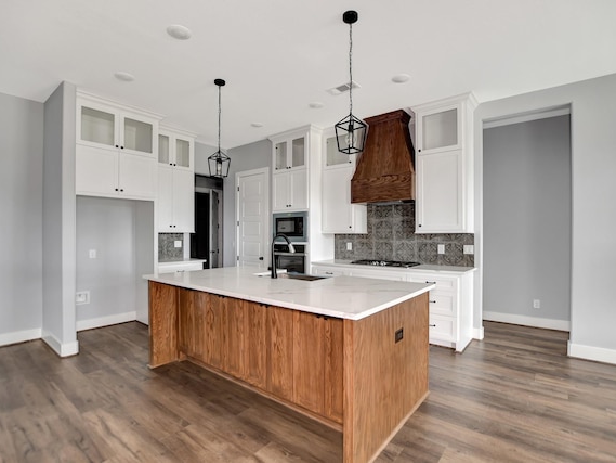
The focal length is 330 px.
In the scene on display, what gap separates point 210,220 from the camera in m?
5.94

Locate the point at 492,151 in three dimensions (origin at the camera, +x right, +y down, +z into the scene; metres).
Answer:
(2.65, -1.15, 4.69)

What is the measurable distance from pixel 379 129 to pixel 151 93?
106 inches

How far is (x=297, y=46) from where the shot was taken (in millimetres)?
2706

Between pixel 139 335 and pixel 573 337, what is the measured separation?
4818 millimetres

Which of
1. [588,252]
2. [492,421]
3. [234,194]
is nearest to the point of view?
[492,421]

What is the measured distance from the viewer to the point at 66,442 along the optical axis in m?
2.05

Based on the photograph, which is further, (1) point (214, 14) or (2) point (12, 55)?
(2) point (12, 55)

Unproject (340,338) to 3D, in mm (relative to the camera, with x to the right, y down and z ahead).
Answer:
(192, 627, 1936)

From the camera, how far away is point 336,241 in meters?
5.15

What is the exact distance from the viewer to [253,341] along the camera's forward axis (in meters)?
2.36

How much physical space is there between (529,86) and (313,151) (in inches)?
105

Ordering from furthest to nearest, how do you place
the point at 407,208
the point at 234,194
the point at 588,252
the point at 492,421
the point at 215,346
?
1. the point at 234,194
2. the point at 407,208
3. the point at 588,252
4. the point at 215,346
5. the point at 492,421

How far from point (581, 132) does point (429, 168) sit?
1478 millimetres

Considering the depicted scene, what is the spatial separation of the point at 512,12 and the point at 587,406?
2831 millimetres

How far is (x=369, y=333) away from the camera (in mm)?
1815

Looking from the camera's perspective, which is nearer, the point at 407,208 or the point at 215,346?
the point at 215,346

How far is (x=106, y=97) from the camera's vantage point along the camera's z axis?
3.79 m

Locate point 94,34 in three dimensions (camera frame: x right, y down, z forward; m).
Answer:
(-1.63, -1.51, 2.60)

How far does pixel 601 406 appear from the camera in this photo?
2.34 m

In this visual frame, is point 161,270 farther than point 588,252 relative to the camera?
Yes

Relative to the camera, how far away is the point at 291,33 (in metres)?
2.53

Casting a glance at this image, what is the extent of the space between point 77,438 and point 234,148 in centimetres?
477
